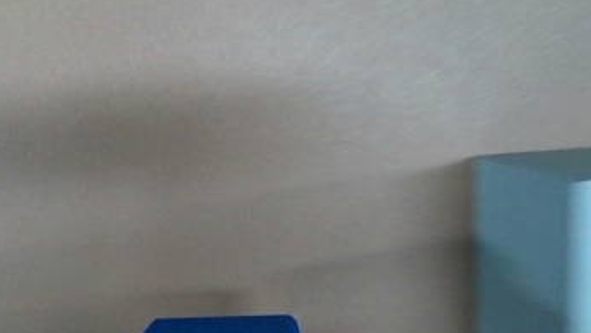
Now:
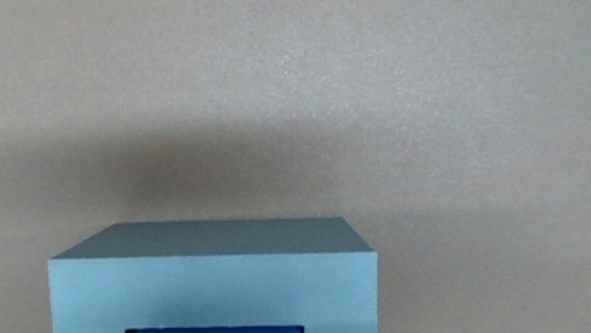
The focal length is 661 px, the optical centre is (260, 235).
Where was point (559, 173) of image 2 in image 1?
out of view
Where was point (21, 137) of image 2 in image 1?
[378, 61]
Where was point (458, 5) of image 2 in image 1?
out of view
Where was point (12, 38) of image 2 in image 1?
out of view
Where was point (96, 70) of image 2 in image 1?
out of view
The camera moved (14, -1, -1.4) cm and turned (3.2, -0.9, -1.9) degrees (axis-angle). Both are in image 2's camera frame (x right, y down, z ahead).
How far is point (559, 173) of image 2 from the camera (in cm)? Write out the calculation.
In image 1: out of view, so can't triangulate
Depth by eye ≈ 25.5 cm
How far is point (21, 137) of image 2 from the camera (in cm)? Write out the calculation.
In image 1: (378, 61)
Lens distortion: small
With the camera's turn undone = (378, 61) rotated by (-3.2, 0.9, 1.9) degrees = (392, 104)
Disparity in x = 392 − 21 = 371 px
Pixels from centre = 392 − 260 = 132 px
Depth = (focal length × move right − pixels from centre × move ahead) / disparity = (661 × 14 − 132 × (-1.4)) / 371 = (9254 − (-184.8)) / 371 = 9438.8 / 371 = 25.4 cm
